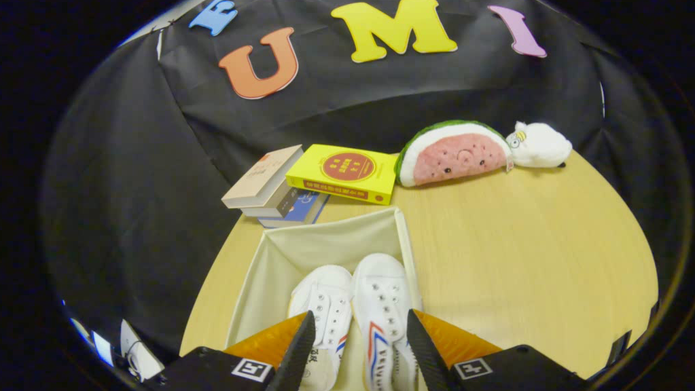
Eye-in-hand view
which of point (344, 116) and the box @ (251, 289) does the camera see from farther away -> point (344, 116)
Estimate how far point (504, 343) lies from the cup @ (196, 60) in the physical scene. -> not in view
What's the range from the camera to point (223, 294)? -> about 40.4 centimeters
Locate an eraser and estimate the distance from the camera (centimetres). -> not in the image
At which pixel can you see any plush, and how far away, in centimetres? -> (454, 153), 44.5 centimeters
